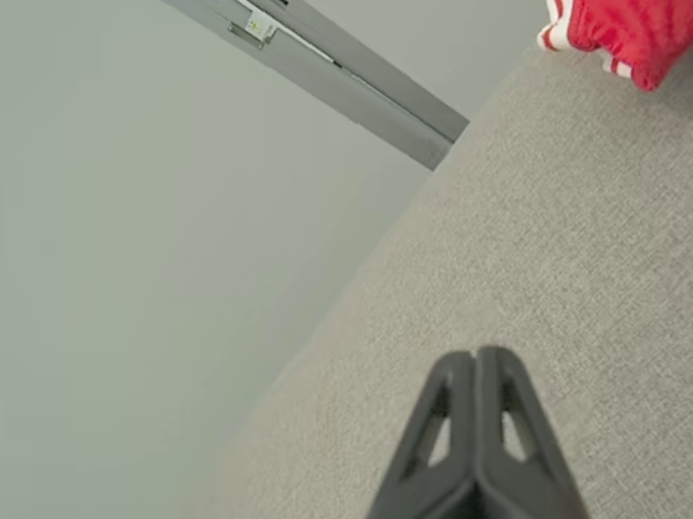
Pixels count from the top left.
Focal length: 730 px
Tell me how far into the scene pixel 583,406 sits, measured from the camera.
22.5 centimeters
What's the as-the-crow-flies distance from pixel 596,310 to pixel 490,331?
5.8 centimeters
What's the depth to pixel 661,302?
21.6 centimeters
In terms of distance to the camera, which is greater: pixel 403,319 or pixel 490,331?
Pixel 403,319
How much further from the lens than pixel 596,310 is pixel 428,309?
10.6 centimeters
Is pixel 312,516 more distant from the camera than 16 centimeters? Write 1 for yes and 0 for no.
1
